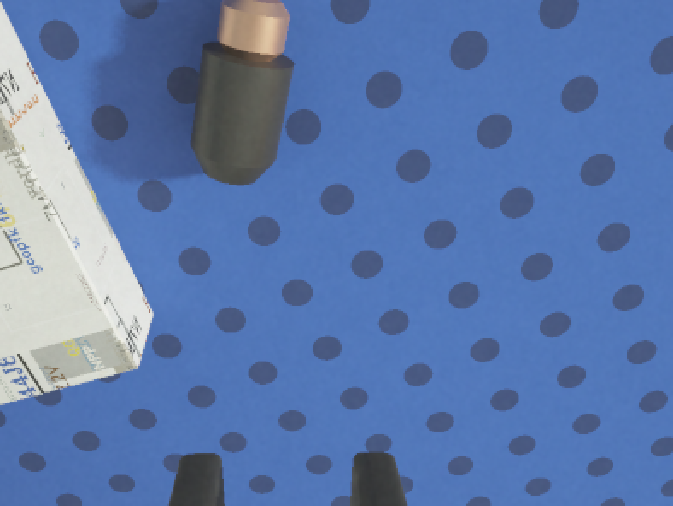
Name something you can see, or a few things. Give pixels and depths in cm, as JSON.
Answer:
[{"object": "plug", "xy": [243, 89], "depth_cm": 17.8}]

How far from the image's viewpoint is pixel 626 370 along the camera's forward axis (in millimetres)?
260

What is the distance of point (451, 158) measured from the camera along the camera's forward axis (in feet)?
0.712

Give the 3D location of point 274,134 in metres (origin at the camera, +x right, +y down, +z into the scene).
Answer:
(-0.017, -0.031, 0.189)

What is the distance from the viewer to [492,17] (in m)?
0.199

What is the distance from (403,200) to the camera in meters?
0.222

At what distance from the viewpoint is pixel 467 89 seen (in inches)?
8.18

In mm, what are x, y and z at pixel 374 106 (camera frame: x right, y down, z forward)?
(11, -42, 208)

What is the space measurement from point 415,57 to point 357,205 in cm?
4.7

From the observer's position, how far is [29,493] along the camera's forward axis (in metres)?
0.269

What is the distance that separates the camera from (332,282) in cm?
23.4

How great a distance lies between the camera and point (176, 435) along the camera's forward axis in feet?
0.852
